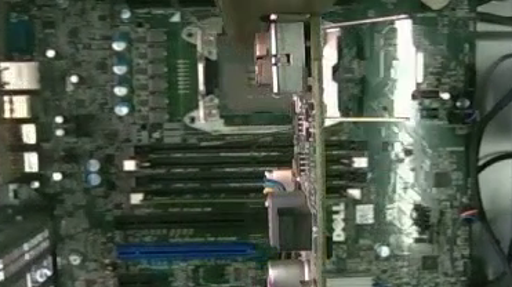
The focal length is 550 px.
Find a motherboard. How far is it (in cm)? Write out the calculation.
Location: (142, 138)
Edges: (6, 166), (464, 146)
Span in pixels = sqrt((464 - 6)^2 + (166 - 146)^2) = 458 px
Physical span: about 30.0 cm
Distance = focal length * physical span / span in pixels = 550 * 30.0 / 458 = 36.0 cm
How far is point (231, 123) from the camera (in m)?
0.360
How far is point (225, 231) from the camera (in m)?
0.368
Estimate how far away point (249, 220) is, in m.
0.368
